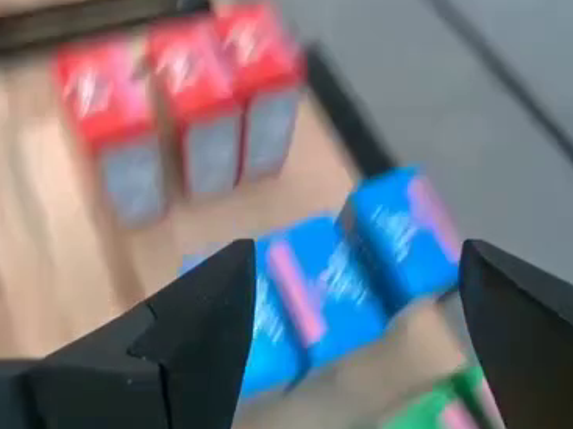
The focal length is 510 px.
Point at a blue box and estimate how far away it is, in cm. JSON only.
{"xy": [398, 228], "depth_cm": 29.0}
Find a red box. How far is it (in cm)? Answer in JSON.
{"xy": [191, 72], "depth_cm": 32.3}
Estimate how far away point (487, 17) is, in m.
2.187
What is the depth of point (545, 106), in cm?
195.2
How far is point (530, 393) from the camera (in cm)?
7.8
